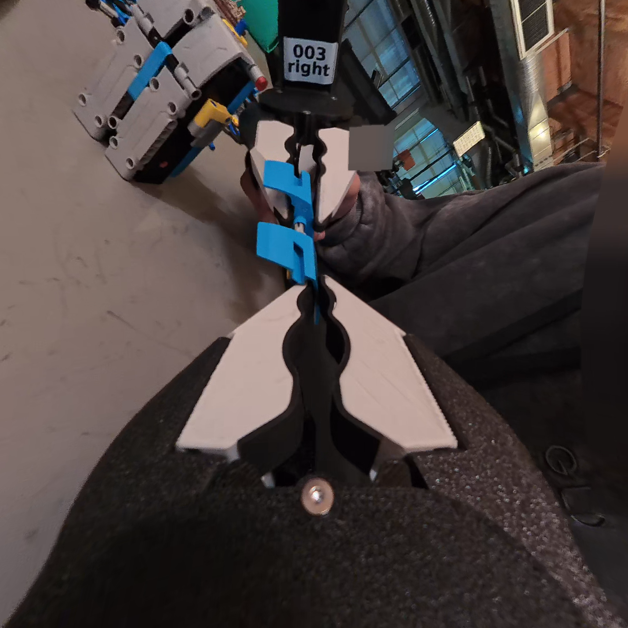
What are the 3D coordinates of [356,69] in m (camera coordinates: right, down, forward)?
(0.203, -1.147, 1.339)

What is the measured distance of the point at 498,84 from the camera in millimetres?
4172

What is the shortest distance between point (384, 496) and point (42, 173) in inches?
8.59

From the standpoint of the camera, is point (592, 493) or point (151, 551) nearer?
point (151, 551)

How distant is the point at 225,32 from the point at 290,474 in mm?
263

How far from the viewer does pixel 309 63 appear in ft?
0.713

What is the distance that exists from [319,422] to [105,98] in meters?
0.256

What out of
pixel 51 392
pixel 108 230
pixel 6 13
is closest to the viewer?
pixel 51 392

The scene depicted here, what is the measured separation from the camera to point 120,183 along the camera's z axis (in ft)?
0.656

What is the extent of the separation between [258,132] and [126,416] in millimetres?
178

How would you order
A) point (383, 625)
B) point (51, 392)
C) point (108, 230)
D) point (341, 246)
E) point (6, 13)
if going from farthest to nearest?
1. point (341, 246)
2. point (6, 13)
3. point (108, 230)
4. point (51, 392)
5. point (383, 625)

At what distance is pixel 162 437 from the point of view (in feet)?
0.219

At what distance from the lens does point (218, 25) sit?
0.164 m

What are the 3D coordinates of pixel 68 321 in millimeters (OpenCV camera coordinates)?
(-108, 3, 134)

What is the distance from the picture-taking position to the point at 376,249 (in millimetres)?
379

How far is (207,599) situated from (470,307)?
332 mm

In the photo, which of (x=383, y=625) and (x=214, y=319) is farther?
(x=214, y=319)

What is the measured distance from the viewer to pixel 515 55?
122.17 inches

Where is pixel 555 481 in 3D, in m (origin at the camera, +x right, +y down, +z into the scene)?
(0.182, 0.125, 0.222)

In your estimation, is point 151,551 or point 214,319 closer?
point 151,551

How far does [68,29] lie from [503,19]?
449.5 centimetres

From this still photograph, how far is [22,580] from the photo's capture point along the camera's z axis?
9.1 centimetres

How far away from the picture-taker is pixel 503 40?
10.236 feet
